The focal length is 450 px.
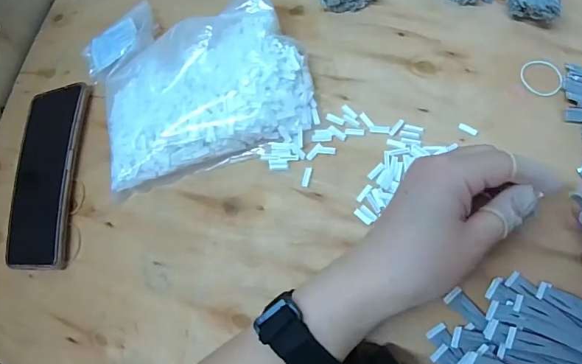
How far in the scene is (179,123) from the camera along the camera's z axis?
0.312 metres

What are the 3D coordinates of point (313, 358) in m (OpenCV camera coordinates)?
(0.009, 0.091, 0.223)

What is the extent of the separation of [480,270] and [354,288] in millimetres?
103

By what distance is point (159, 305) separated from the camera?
31.6 centimetres

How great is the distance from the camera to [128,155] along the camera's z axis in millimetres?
323

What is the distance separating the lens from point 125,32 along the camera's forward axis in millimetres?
384

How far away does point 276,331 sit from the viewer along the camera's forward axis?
8.54 inches

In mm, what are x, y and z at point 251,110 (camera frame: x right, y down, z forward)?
(-27, -48, 301)

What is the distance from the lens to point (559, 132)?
0.279 metres

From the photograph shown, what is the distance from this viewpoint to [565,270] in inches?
10.05

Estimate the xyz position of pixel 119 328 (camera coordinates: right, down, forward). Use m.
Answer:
(-0.138, 0.107, 0.322)

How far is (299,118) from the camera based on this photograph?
320 mm

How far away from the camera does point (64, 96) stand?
0.377 m
